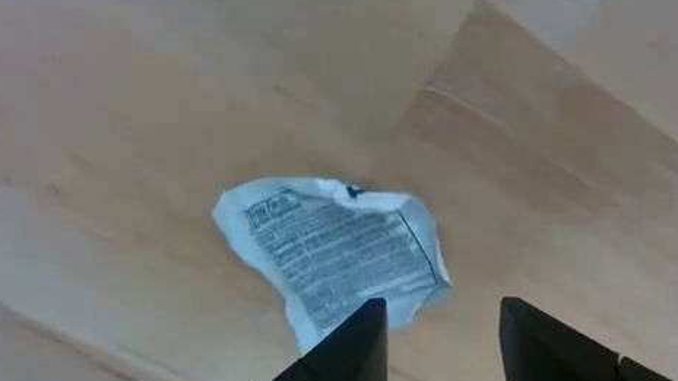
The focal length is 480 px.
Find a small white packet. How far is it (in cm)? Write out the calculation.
Position in the image: (339, 243)
Edges: (261, 271), (436, 224)
Apparent size = √((436 − 261)² + (271 − 224)²) = 181 px
Real size ≈ 4.6 cm
Distance = focal length × real size / apparent size = 480 × 4.6 / 181 = 12.2 cm
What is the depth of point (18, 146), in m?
0.110
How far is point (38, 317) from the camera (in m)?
0.135
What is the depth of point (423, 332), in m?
0.128
